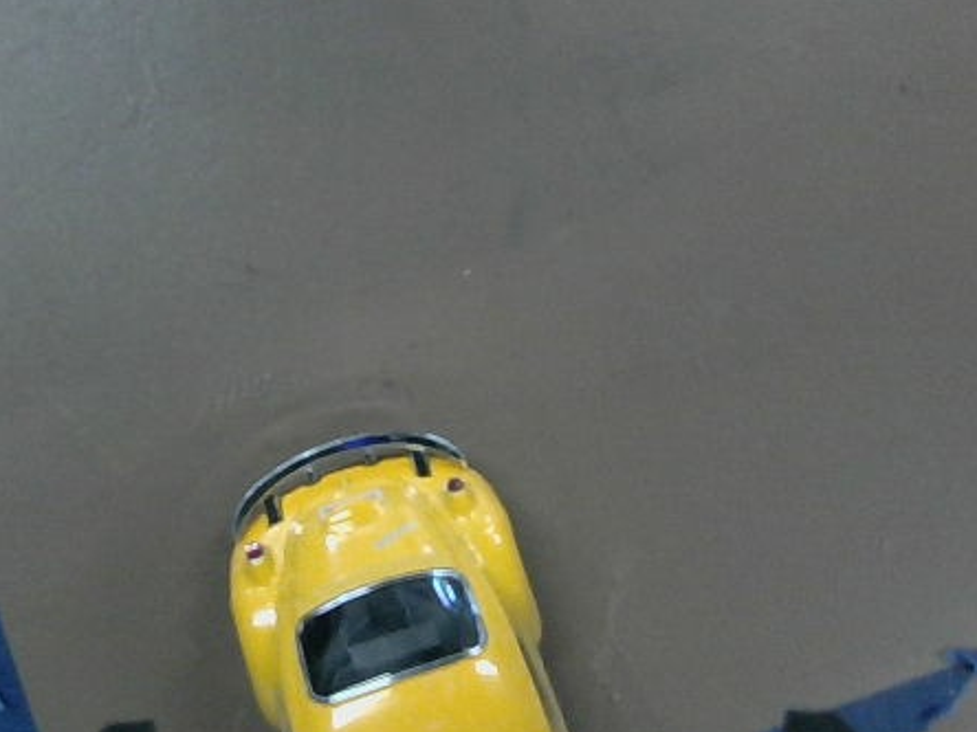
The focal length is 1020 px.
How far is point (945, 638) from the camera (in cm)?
18.7
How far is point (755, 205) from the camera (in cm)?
18.6
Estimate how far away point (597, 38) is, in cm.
18.5
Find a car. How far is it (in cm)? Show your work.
Location: (386, 614)
Edges: (278, 729), (538, 652)
Size in the image = sqrt((538 - 278)^2 + (729 - 652)^2) = 271 px
Actual size ≈ 4.1 cm
Depth = focal length * actual size / size in the image = 1020 * 4.1 / 271 = 15.4 cm
